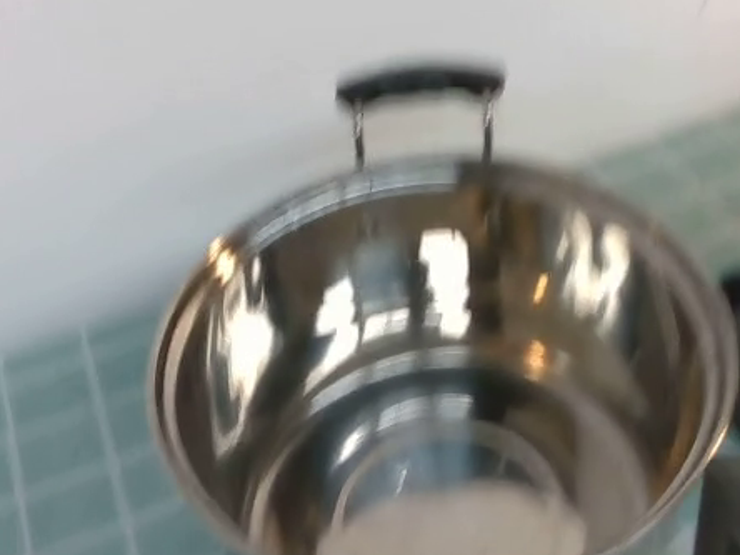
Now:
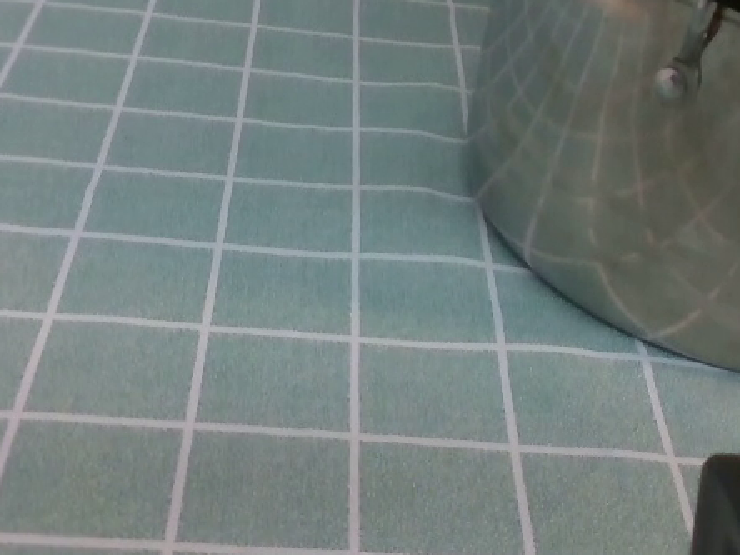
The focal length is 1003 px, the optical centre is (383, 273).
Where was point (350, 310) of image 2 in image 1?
out of view
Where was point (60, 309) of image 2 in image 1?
out of view
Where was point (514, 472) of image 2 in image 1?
out of view
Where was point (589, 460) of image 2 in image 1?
out of view
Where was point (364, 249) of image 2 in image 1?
out of view
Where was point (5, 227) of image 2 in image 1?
out of view
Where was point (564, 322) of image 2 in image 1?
out of view
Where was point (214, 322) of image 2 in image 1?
out of view
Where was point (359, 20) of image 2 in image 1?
[103, 432]
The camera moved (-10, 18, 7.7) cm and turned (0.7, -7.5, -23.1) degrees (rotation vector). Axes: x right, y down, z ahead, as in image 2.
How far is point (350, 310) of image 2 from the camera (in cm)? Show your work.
In image 1: out of view, so can't triangulate
Depth by eye ≈ 36.9 cm
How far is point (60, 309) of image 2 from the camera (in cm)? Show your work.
In image 1: out of view, so can't triangulate
Depth by eye ≈ 35.3 cm
